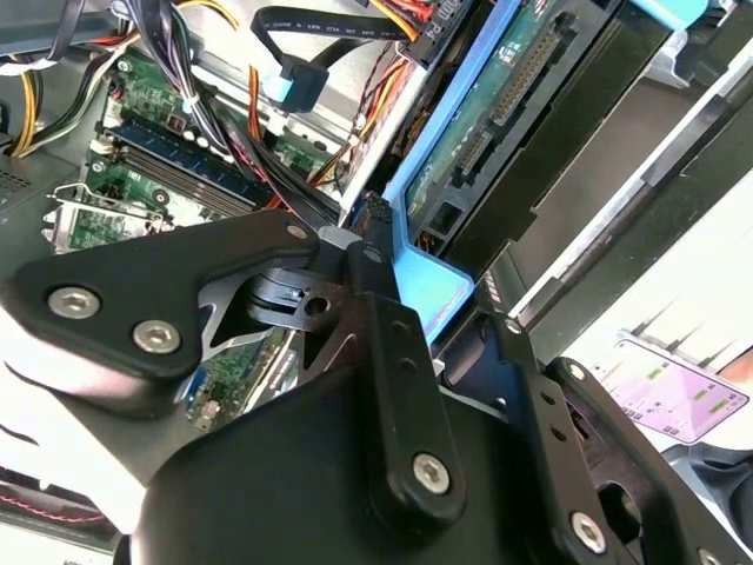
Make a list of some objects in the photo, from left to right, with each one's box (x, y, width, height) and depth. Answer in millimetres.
- multicolored wire bundle: [9, 0, 424, 228]; 204 mm
- green motherboard: [45, 53, 284, 378]; 308 mm

